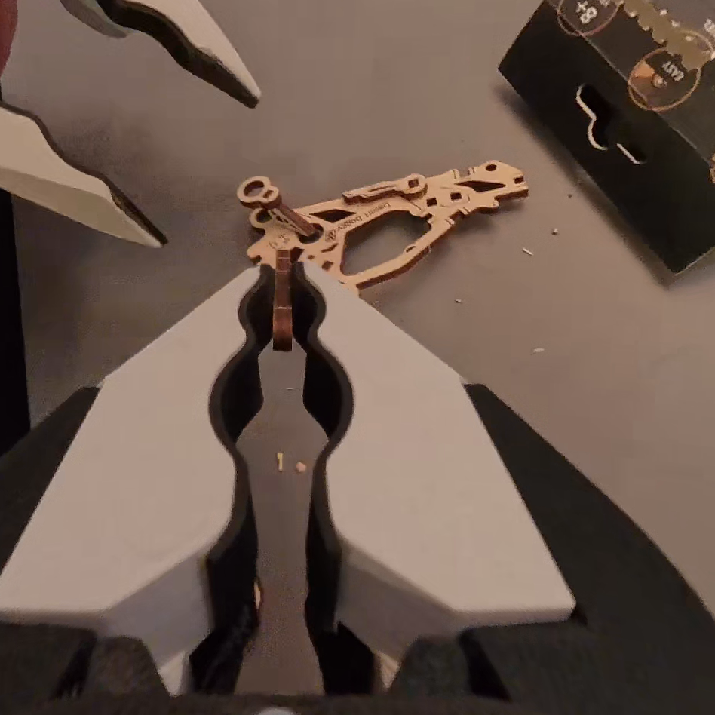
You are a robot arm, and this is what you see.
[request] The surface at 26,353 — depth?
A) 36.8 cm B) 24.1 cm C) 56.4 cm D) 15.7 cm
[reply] B)
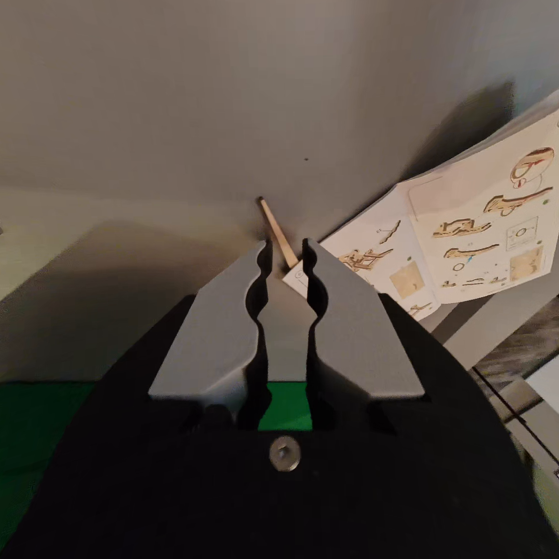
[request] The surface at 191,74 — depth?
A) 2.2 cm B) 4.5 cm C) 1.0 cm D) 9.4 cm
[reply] D)
